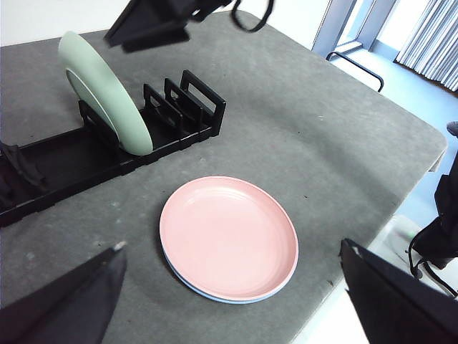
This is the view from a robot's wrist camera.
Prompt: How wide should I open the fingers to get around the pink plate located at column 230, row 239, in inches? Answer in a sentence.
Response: The width of the pink plate located at column 230, row 239 is 8 in.

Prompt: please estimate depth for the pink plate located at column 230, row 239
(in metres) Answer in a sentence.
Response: The depth of the pink plate located at column 230, row 239 is 0.48 m.

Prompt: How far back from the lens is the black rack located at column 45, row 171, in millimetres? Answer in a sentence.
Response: Relative to the camera, the black rack located at column 45, row 171 sits at a depth of 493 mm.

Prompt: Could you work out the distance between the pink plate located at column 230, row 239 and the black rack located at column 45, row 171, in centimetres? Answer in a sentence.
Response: The 3D distance between the pink plate located at column 230, row 239 and the black rack located at column 45, row 171 comes to 30 cm.

